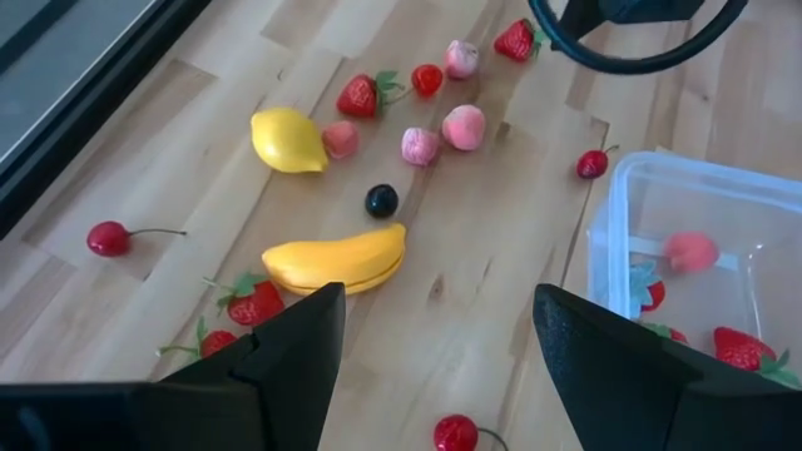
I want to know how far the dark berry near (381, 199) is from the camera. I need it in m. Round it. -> 0.28m
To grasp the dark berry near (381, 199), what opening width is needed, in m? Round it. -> 0.02m
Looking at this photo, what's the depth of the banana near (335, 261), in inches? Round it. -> 10in
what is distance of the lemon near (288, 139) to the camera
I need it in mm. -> 274mm
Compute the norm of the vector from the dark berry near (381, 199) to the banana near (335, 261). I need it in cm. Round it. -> 6cm
